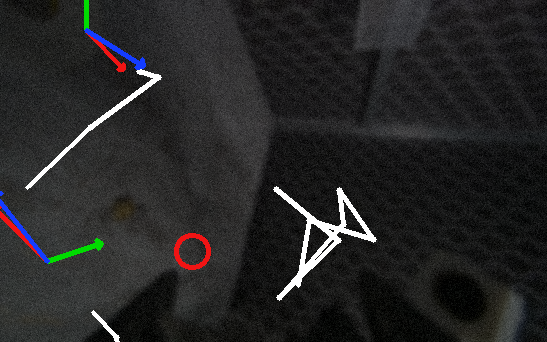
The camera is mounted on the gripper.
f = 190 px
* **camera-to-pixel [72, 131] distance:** 21.9 centimetres
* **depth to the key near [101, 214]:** 25.2 centimetres
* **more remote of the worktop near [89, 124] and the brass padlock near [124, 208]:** the brass padlock
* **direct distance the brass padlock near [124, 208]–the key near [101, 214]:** 2.5 centimetres
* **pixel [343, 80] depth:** 65.3 centimetres
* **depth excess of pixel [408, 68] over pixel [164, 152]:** 21.9 centimetres
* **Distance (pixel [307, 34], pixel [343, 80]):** 19.3 centimetres
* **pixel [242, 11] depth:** 52.8 centimetres
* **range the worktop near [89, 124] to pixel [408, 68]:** 73.7 centimetres
